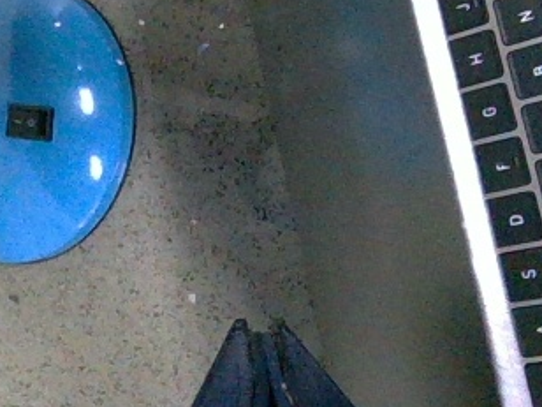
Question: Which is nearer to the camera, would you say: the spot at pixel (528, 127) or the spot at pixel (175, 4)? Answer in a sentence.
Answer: The spot at pixel (528, 127) is closer.

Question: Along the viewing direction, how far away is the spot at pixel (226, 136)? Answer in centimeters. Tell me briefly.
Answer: Depth: 30.0 centimeters.

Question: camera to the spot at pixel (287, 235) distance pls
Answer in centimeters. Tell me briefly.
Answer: Somewhere near 29.0 centimeters.

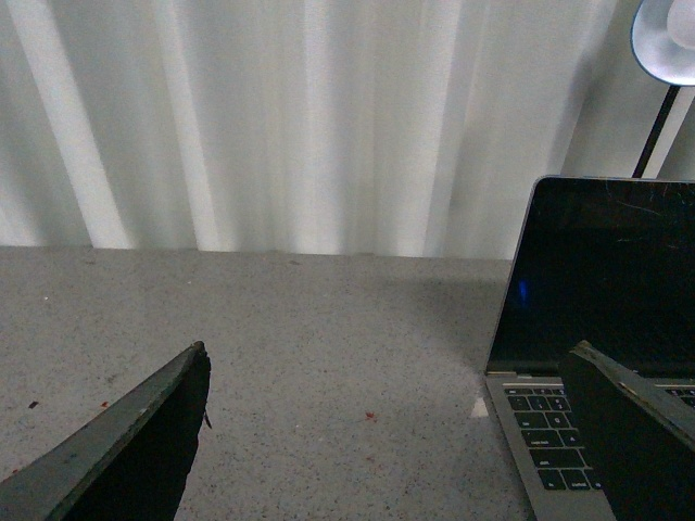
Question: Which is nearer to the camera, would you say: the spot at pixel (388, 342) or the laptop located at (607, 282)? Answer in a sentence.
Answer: The laptop located at (607, 282) is closer.

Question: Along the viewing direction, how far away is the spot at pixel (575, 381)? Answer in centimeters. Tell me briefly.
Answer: Depth: 9.6 centimeters.

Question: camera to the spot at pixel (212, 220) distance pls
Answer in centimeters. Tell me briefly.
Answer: Somewhere near 60.7 centimeters.

